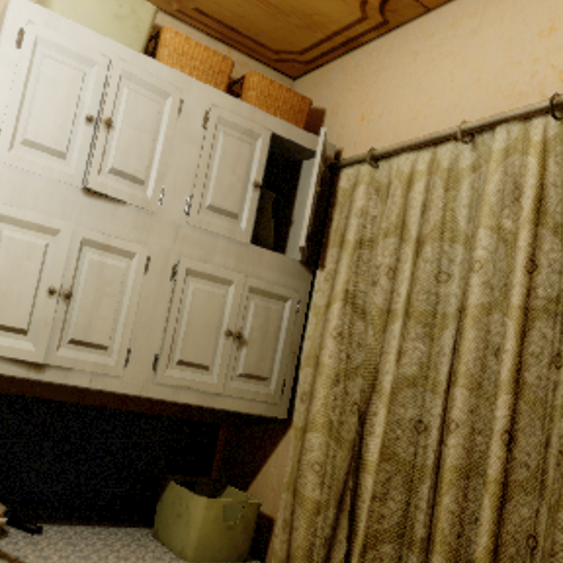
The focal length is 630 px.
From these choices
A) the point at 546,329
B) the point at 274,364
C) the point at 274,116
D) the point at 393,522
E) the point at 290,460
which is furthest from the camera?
the point at 274,116

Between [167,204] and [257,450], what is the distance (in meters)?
1.10

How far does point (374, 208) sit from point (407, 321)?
1.67ft

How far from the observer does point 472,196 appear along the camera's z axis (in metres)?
1.94

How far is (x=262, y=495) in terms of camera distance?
2470 mm

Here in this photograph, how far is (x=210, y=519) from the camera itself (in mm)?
2165

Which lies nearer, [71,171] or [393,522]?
[393,522]

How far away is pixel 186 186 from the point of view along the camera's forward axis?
219cm

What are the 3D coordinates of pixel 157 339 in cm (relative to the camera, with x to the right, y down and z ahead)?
(-43, 20, 210)

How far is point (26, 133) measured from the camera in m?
1.87

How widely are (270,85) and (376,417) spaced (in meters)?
1.40

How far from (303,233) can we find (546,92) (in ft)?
2.79

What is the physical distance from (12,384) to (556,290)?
1.85 meters

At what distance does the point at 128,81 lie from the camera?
2056mm

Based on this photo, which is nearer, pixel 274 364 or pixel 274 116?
pixel 274 364

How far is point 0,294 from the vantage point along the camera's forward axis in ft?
5.90

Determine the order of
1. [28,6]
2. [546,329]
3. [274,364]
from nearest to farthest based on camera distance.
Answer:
[546,329], [28,6], [274,364]

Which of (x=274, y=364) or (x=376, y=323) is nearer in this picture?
(x=376, y=323)

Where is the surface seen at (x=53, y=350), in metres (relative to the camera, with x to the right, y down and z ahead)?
(-0.71, 0.22, 1.88)

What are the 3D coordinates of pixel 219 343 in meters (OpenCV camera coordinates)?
(-0.23, 0.23, 2.24)

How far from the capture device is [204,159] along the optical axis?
222 cm

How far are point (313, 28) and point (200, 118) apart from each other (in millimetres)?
730

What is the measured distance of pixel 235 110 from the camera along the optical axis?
7.59 ft
